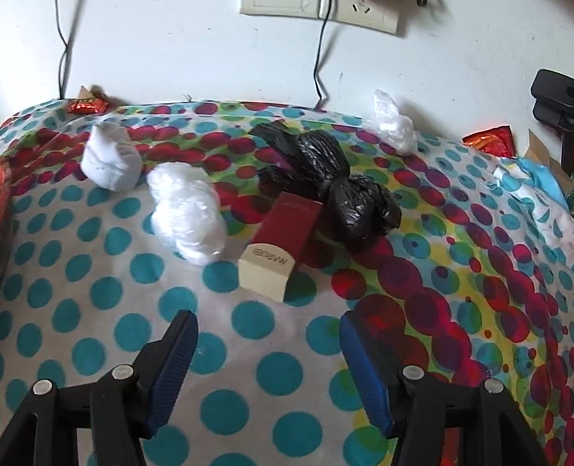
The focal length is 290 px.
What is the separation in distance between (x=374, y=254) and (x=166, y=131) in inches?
9.70

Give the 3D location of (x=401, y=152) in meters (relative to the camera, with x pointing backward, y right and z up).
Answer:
(-0.280, 0.120, 0.084)

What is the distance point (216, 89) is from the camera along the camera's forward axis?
1.068 feet

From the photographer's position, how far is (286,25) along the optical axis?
26.0 cm

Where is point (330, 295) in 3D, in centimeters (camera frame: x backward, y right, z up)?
(-17.6, 2.7, -3.8)

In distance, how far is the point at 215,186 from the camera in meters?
0.23

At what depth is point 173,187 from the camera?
0.17 m

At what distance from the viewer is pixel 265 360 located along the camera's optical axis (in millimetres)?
145

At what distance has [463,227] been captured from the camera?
0.23 metres

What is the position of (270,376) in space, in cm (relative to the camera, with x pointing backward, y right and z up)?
(-14.0, -0.8, -7.6)

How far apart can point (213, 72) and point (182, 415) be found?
0.35 metres

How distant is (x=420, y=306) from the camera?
17.4cm

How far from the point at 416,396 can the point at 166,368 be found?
71mm

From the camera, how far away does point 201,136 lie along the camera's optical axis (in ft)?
0.92

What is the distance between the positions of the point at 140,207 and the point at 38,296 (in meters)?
0.11

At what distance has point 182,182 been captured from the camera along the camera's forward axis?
170 mm

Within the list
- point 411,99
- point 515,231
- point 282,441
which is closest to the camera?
point 282,441

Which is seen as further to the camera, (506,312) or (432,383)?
(506,312)

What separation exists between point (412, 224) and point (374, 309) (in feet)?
0.29

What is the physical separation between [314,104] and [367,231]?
21.7 centimetres

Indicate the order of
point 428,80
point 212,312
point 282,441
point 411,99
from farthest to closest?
point 411,99 → point 428,80 → point 212,312 → point 282,441

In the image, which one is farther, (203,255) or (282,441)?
(203,255)

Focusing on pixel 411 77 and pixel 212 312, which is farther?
pixel 411 77
